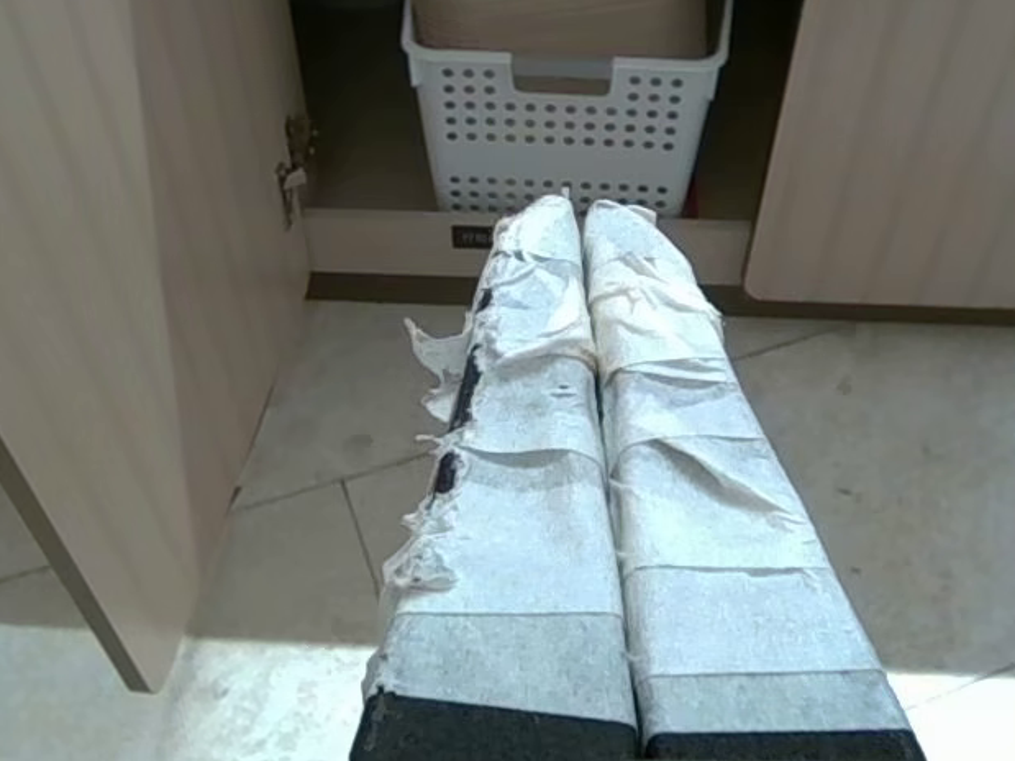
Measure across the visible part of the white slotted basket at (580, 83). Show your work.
Actual size ~ 25.2 cm
Edge pixels: (423, 121), (726, 50)
Size in pixels = sqrt((726 - 423)**2 + (121 - 50)**2) = 311 px
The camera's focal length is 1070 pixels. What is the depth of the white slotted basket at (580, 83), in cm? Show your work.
Depth = focal length * actual size / size in pixels = 1070 * 25.2 / 311 = 86.7 cm
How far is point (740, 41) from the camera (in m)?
1.044
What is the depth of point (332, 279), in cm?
101.9
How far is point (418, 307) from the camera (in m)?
1.022
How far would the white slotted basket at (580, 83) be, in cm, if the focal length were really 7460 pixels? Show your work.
Depth = focal length * actual size / size in pixels = 7460 * 25.2 / 311 = 604.5 cm
